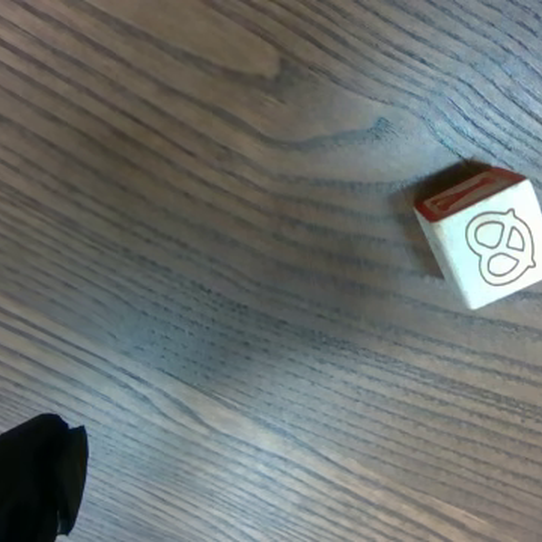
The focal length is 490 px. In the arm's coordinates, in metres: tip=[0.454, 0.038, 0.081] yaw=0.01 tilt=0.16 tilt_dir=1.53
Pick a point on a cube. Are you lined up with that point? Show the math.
Cube: at (481, 219)
Going straight down, the gripper lands at: (306, 296)
Offset right in the image ≈ 0.048 m
Offset up in the image ≈ 0.035 m
Image right, in the arm's axes = (cos(yaw), sin(yaw)) = (cos(0.01), sin(0.01)) = (1.000, 0.010)
Image up, in the arm's axes = (-sin(yaw), cos(yaw)) = (-0.010, 1.000)
Move = offset right * image right + offset up * image up = 0.048 * (1.000, 0.010) + 0.035 * (-0.010, 1.000) = (0.048, 0.035) m
New position = tip + move = (0.454, 0.038) + (0.048, 0.035) = (0.502, 0.073) m
Distance to move = sqrt(0.048^2 + 0.035^2) = 0.059 m
Lined up (within 0.02 m)? 0.059 >= 0.02, so no
